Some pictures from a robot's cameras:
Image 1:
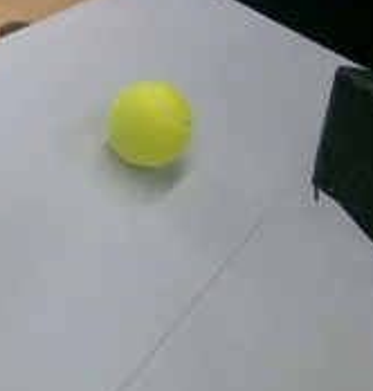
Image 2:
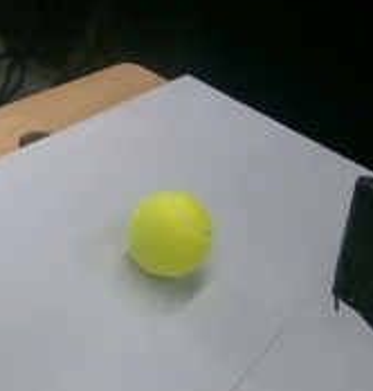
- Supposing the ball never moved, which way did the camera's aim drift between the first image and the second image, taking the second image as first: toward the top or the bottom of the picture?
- The bottom
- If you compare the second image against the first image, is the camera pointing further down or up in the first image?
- Down
